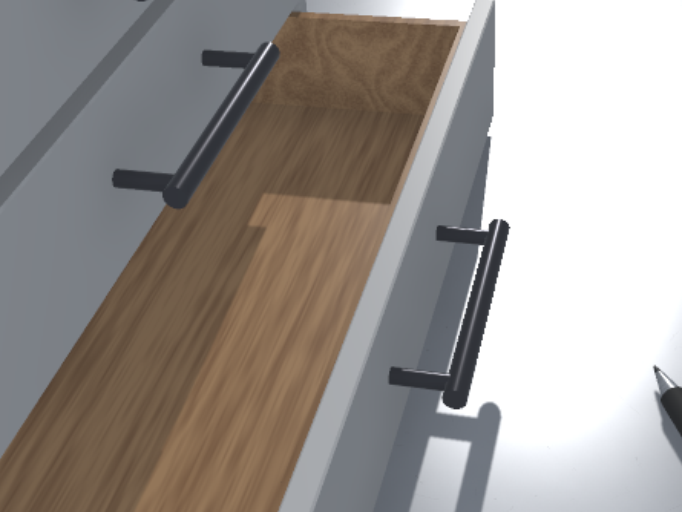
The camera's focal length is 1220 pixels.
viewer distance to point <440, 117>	628 mm
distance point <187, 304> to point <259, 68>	145 mm
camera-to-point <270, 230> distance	695 mm
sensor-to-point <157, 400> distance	587 mm
